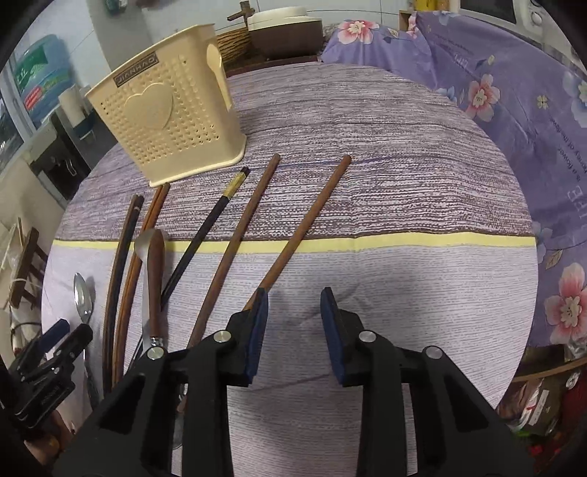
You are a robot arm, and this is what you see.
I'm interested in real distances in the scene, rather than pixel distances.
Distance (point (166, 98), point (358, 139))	20.0 cm.
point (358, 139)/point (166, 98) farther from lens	Point (358, 139).
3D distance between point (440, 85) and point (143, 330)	100.2 cm.
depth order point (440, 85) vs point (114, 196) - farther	Point (440, 85).
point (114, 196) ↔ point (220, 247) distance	24.7 cm.
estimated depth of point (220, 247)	17.3 cm.
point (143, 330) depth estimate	13.2 cm.
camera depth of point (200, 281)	15.8 cm.
